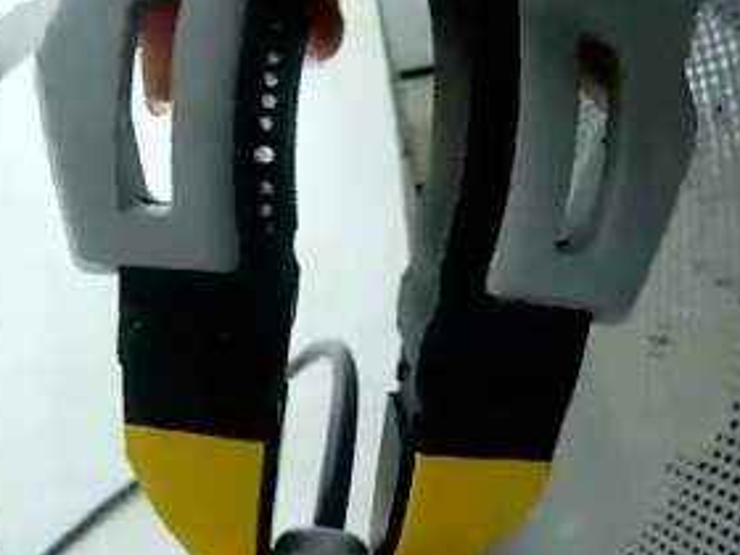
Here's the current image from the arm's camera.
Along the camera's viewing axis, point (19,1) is 2.198 m out.
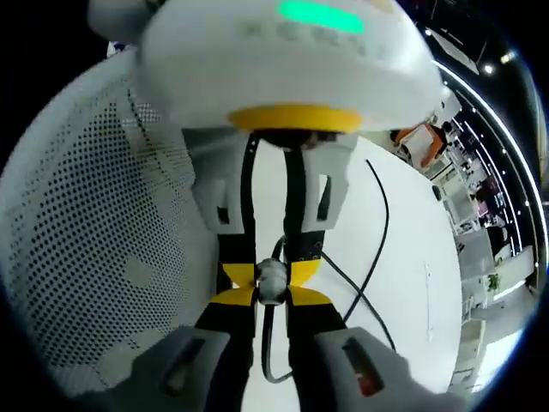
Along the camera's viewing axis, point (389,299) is 0.307 m out.
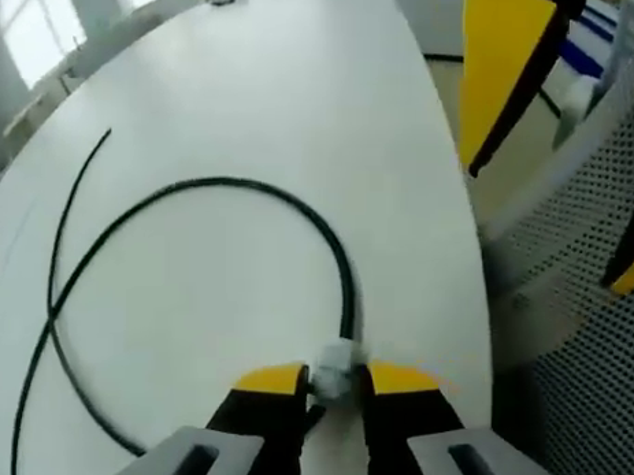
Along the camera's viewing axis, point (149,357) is 0.148 m out.
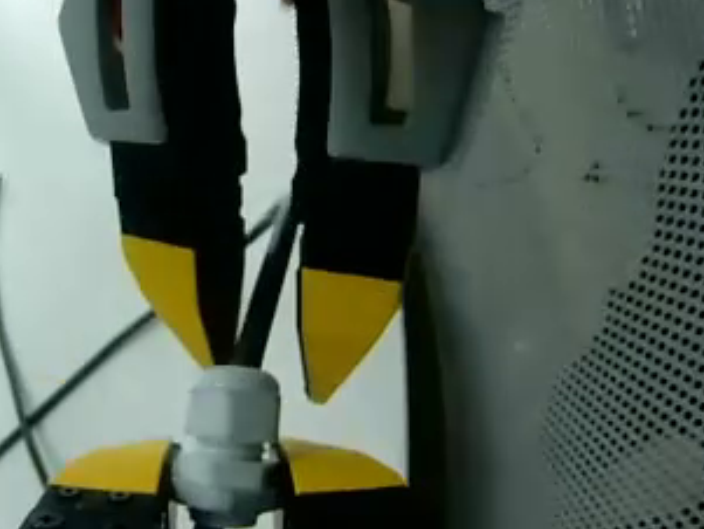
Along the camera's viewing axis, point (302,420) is 0.236 m out.
